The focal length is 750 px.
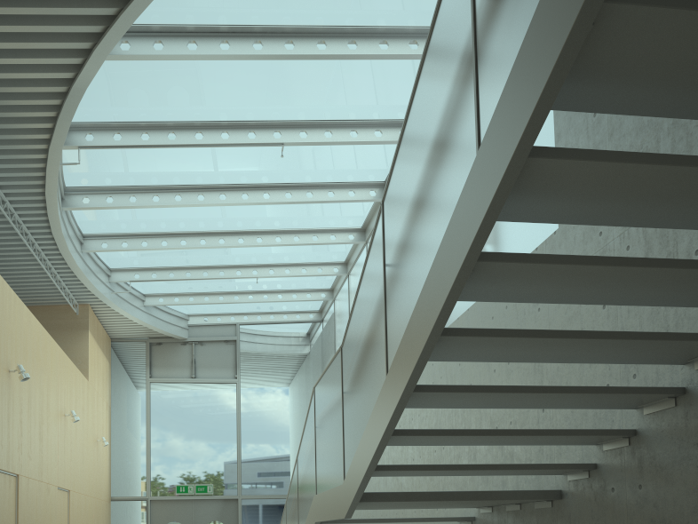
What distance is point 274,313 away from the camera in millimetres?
17568

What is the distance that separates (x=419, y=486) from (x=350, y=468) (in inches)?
167

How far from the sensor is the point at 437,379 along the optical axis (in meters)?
8.41

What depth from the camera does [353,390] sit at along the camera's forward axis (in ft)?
16.3

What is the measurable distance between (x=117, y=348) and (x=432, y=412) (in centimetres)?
1020

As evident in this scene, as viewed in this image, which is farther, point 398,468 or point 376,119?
point 376,119

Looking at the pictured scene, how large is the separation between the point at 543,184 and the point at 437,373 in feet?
19.3

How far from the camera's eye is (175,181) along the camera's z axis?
1063 centimetres

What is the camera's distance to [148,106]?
8813mm

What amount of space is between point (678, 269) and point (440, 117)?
1128mm

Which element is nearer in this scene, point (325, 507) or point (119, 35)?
point (325, 507)

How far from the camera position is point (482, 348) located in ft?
11.8

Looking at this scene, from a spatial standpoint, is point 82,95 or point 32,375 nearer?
point 82,95

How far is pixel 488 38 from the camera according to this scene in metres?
2.84

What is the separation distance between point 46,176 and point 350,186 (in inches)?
164

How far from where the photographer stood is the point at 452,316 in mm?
8149

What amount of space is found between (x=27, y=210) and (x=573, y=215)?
27.4ft

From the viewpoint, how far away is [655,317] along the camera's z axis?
4.37 meters

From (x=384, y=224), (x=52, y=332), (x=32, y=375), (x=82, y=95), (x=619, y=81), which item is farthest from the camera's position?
(x=52, y=332)

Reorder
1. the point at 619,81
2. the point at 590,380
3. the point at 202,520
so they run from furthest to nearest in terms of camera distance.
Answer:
1. the point at 202,520
2. the point at 590,380
3. the point at 619,81

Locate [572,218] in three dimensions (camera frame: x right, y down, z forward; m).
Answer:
(0.84, -0.15, 3.02)

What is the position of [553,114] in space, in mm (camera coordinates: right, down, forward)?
(1484, -1017, 6043)

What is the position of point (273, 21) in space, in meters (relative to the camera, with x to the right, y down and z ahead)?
(-0.70, -2.09, 7.72)
